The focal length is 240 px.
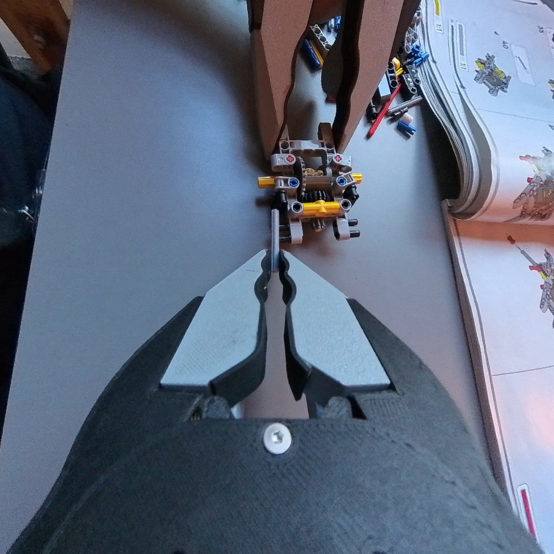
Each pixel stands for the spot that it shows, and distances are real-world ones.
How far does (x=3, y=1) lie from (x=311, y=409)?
1.195m

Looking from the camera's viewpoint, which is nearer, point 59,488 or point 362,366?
point 59,488

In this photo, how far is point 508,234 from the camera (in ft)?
0.659

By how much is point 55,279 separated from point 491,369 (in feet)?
0.976

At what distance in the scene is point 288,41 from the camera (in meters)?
0.124

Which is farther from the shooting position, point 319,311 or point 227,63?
point 227,63

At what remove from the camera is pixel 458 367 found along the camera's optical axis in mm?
177

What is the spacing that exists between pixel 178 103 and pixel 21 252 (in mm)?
144

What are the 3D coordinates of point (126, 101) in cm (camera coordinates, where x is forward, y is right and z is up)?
(16.2, -10.4, 12.1)

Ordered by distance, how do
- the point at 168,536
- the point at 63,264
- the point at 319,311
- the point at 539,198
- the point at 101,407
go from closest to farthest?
the point at 168,536 → the point at 101,407 → the point at 319,311 → the point at 63,264 → the point at 539,198

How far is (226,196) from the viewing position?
0.541 ft

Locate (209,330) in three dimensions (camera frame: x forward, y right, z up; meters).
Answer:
(0.081, -0.023, -0.018)

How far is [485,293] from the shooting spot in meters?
0.186

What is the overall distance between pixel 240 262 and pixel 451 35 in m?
0.306

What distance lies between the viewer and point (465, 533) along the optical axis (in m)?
0.039

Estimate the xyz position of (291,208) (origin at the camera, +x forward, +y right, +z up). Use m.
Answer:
(0.145, 0.009, 0.043)

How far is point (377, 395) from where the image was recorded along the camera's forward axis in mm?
63

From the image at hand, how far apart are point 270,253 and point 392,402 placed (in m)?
0.090

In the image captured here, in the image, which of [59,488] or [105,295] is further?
[105,295]

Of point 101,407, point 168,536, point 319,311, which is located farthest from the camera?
point 319,311

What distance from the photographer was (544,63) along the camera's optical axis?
24.9cm

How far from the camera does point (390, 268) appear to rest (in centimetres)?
18.0

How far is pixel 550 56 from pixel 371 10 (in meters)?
0.292
